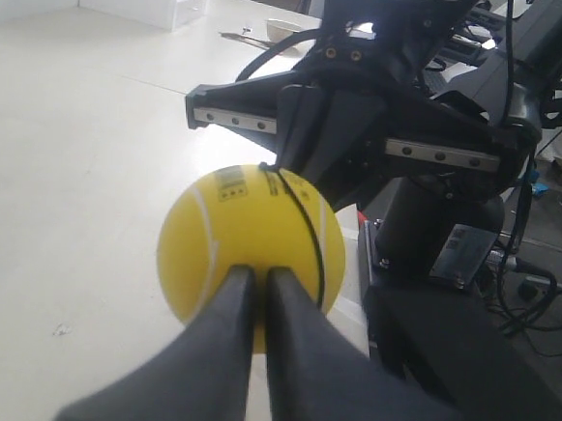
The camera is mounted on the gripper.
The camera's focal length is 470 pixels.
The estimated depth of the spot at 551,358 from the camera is 1.61 m.
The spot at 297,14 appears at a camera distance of 1.73 m.
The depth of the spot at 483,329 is 0.42 m.
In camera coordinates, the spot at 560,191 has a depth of 3.03 m.
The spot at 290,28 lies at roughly 1.29 m from the camera.
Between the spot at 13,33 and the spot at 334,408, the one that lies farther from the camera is the spot at 13,33.
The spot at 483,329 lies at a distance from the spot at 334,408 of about 0.41 m.
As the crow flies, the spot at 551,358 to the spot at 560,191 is 1.77 m.
